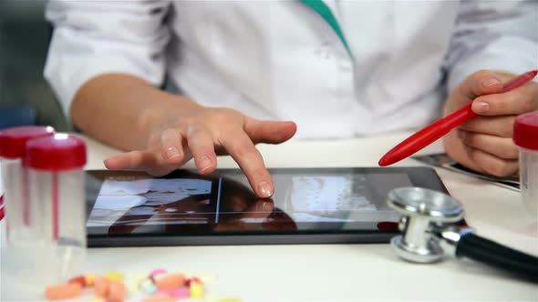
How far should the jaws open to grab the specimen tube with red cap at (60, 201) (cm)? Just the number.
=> 2.9
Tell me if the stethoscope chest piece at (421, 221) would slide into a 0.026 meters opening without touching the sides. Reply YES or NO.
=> NO
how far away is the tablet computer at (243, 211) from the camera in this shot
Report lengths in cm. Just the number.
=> 65.7
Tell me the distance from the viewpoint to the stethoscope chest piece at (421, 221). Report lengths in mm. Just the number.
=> 578
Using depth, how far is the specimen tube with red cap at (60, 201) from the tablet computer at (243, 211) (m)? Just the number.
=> 0.146
